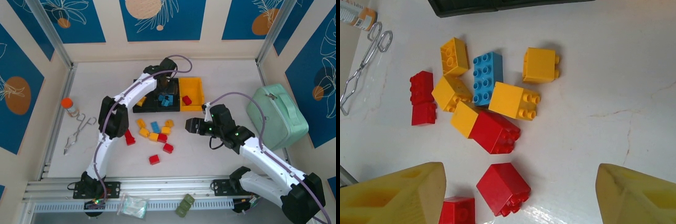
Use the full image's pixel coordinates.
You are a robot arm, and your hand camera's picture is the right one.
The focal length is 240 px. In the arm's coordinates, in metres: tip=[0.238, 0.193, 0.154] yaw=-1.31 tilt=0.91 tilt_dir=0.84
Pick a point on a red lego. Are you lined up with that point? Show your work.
Red lego: at (503, 187)
Where the gripper would land if lowered vertically: (615, 162)
Error right in the picture ~ -0.098 m
Error up in the picture ~ -0.025 m
Picture right, in the arm's axes = (cos(yaw), sin(yaw)) = (cos(-1.31), sin(-1.31)) = (0.258, -0.966)
Picture up, in the arm's axes = (-sin(yaw), cos(yaw)) = (0.966, 0.258)
Move = error right * picture right + error up * picture up = -0.098 * (0.258, -0.966) + (-0.025) * (0.966, 0.258) = (-0.049, 0.088) m
Goal = tip + move = (0.238, 0.193) + (-0.049, 0.088) = (0.189, 0.281) m
Length of the move = sqrt((-0.049)**2 + 0.088**2) = 0.101 m
Lined up (within 0.02 m)? 0.101 >= 0.02, so no
